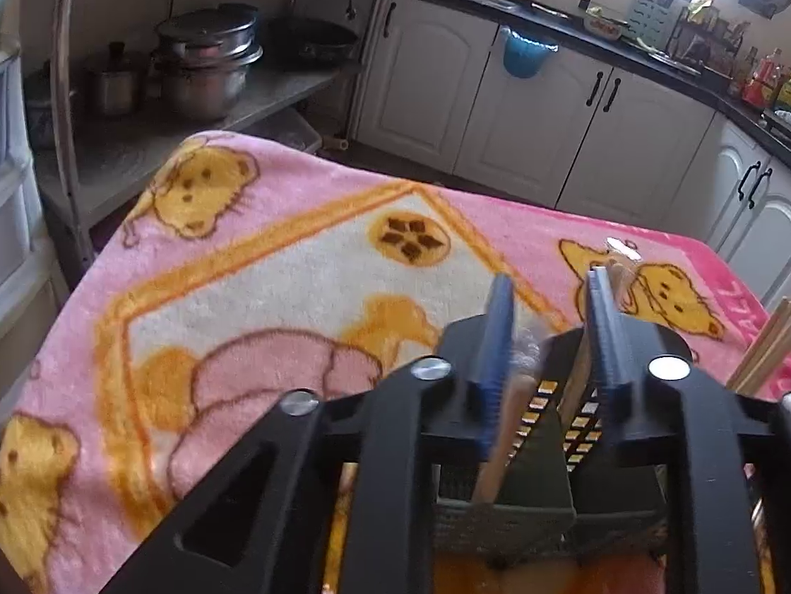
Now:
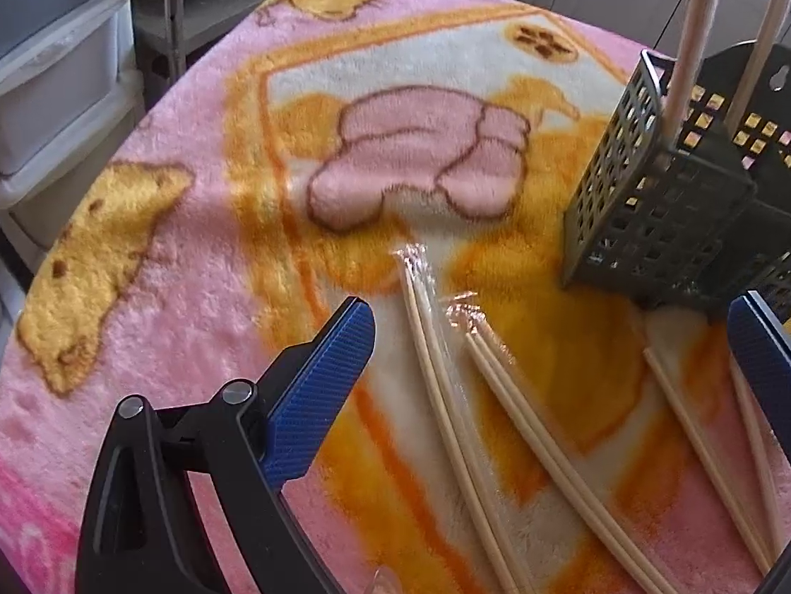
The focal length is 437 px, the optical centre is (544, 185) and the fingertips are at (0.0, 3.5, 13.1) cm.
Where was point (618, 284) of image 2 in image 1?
[466, 556]
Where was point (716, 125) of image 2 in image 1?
[547, 416]
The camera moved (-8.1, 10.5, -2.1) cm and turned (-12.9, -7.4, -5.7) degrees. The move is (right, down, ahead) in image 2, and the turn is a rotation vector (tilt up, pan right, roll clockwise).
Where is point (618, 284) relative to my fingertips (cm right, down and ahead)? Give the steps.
Match in image 1: (466, 556)
Lens distortion: too large to triangulate
Depth by eye ~ 25.0 cm
Right of the camera ~ 4.4 cm
Down from the camera ~ 5.8 cm
From the fingertips = (right, down, depth) - fingertips = (4.4, 5.8, 25.0) - (0.0, 3.5, 13.1) = (4.4, 2.3, 11.9) cm
Would the fingertips close on that exact spot? no
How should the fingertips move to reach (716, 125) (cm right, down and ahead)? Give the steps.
Match in image 1: (547, 416)
Lens distortion: too large to triangulate
Depth by eye ~ 24.2 cm
Right of the camera ~ 10.2 cm
Down from the camera ~ -3.5 cm
From the fingertips = (right, down, depth) - fingertips = (10.2, -3.5, 24.2) - (0.0, 3.5, 13.1) = (10.2, -7.0, 11.1) cm
Would the fingertips close on that exact spot? no
